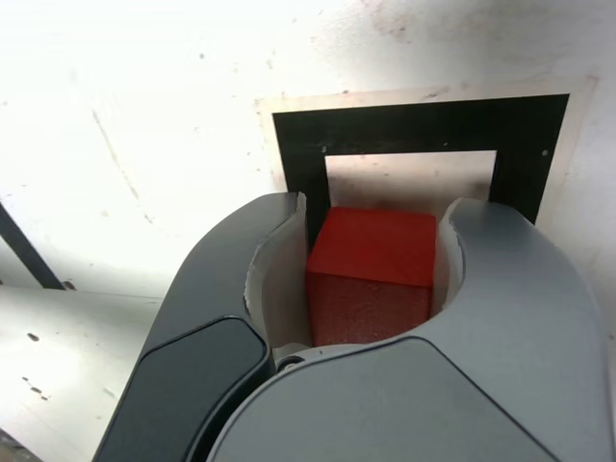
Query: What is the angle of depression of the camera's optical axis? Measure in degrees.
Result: 50°
